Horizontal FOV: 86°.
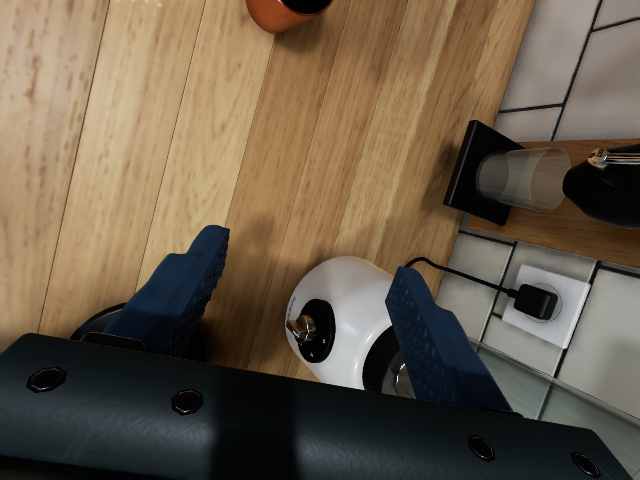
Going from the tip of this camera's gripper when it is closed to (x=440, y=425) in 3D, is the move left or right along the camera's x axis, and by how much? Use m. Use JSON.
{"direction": "right", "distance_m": 0.025}

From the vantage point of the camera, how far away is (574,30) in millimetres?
485

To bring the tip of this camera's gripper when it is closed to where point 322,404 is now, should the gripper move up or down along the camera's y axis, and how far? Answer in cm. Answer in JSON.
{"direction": "down", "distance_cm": 1.7}

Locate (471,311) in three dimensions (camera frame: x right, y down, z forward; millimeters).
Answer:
(234, 111, 533)

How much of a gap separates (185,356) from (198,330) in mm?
33

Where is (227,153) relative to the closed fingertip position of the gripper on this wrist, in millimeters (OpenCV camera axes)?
(-102, -111, 242)

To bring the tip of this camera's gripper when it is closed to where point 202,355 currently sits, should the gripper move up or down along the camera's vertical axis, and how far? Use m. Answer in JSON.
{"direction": "down", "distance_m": 0.125}

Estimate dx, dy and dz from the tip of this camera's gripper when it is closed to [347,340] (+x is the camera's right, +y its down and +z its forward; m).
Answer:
(0.033, 0.094, 0.210)

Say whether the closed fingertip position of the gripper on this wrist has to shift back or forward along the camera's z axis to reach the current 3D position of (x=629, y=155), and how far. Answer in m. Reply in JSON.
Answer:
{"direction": "forward", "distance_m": 0.106}

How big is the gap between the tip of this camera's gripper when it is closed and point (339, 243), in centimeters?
33.8

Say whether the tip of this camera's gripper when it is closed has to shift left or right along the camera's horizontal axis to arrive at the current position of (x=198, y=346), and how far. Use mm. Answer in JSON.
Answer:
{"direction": "left", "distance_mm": 139}

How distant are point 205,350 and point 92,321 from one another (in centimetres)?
12.2

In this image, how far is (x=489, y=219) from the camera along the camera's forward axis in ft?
1.55

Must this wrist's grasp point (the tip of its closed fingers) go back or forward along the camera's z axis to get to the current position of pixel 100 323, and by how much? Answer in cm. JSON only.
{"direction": "forward", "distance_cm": 20.0}

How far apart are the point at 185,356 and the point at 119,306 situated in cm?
9.3

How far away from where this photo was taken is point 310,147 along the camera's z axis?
0.44 metres

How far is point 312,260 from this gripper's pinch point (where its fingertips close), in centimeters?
32.3

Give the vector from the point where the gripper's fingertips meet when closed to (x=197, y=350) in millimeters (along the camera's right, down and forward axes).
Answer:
(-140, 118, 252)

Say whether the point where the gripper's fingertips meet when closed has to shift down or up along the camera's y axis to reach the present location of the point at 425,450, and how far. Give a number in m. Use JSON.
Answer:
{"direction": "down", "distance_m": 0.023}

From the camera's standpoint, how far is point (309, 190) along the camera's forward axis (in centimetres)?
45.0
